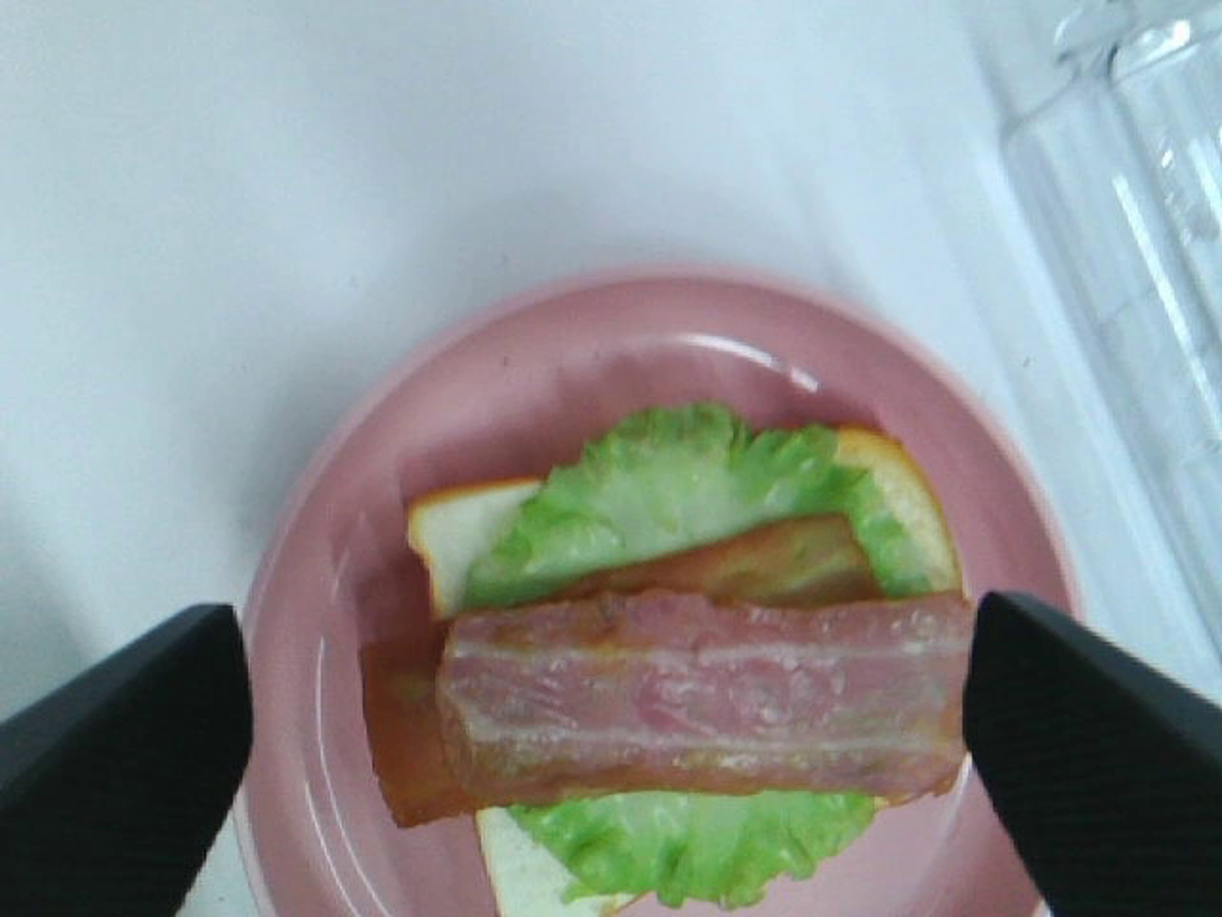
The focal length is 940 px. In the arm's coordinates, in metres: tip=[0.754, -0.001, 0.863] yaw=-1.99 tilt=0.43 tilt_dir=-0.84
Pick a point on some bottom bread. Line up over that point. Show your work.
Bottom bread: pixel (451, 535)
Going straight down, the gripper lands at: (519, 563)
Error right in the picture: about -0.016 m
Error up in the picture: about 0.006 m
Picture right, in the arm's axes = (cos(yaw), sin(yaw)) = (cos(-1.99), sin(-1.99)) = (-0.407, -0.913)
Picture up, in the arm's axes = (-sin(yaw), cos(yaw)) = (0.913, -0.407)
Move = error right * picture right + error up * picture up = -0.016 * (-0.407, -0.913) + 0.006 * (0.913, -0.407) = (0.012, 0.012) m
Target = tip + move = (0.754, -0.001) + (0.012, 0.012) = (0.766, 0.011) m
Length of the move = sqrt(0.012^2 + 0.012^2) = 0.017 m
Lined up to begin with (within 0.02 m)? 0.017 < 0.02, so yes
